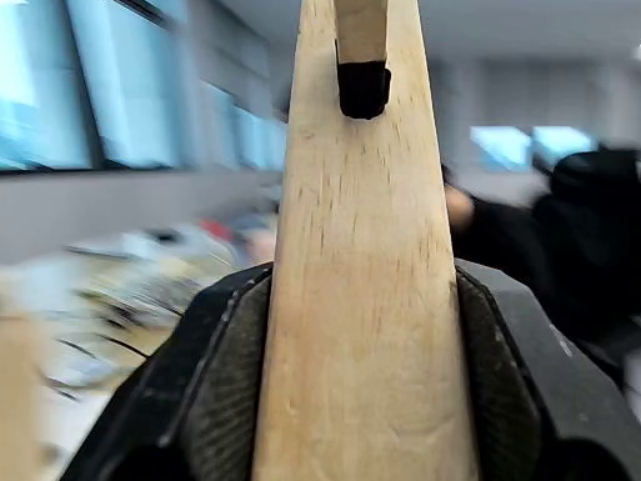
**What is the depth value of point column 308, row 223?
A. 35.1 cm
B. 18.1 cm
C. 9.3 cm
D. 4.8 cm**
C.

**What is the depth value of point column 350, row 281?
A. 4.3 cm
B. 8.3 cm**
B.

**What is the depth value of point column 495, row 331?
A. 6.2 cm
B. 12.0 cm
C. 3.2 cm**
A.

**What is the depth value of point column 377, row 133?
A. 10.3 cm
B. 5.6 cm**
A.

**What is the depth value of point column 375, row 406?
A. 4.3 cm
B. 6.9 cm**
B.

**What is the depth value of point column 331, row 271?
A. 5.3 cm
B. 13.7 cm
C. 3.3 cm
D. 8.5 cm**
D.

